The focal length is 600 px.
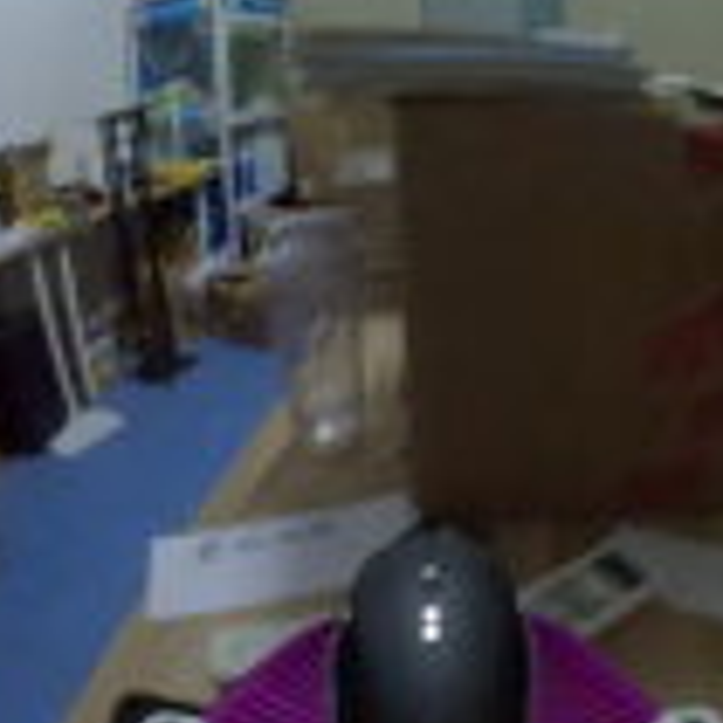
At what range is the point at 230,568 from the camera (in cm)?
42.4

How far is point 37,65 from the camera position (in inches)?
91.49

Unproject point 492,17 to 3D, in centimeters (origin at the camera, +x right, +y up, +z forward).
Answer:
(71.8, 204.5, 307.9)

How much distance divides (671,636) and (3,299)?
2.685 metres

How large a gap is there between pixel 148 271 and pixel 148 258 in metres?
0.086

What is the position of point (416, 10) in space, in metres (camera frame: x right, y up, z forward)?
(0.280, 2.122, 3.181)

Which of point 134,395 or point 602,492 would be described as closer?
point 602,492

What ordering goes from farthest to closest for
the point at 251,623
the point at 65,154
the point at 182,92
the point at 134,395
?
the point at 182,92 > the point at 65,154 > the point at 134,395 > the point at 251,623

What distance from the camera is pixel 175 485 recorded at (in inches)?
68.89

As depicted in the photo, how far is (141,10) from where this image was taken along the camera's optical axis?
282.3 centimetres

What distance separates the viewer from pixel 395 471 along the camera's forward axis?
0.523 m

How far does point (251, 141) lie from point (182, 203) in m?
0.567

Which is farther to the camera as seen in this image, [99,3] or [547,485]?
[99,3]

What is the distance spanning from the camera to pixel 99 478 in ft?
5.888

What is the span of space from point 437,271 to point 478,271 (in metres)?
0.025

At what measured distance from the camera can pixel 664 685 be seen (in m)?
0.286

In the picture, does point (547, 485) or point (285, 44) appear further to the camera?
point (285, 44)

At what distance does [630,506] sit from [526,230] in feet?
0.756

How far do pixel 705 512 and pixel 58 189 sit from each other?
2547 millimetres

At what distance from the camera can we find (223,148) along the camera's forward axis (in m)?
2.970

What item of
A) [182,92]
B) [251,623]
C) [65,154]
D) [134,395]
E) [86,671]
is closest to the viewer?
[251,623]

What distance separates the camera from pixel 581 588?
35.0 cm

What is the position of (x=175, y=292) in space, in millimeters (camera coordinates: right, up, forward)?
(-877, 327, 2733)
